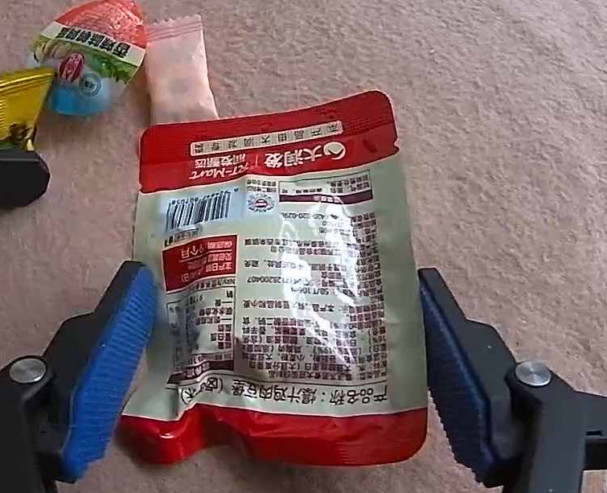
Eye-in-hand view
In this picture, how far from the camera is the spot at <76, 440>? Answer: 70mm
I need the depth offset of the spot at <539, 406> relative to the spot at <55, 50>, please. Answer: -61mm
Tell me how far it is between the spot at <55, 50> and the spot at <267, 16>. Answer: 76mm
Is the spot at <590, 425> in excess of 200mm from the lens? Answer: no
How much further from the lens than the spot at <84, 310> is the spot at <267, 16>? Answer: 39mm
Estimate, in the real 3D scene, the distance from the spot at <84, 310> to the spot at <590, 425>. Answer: 119mm
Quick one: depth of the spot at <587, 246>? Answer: 133mm
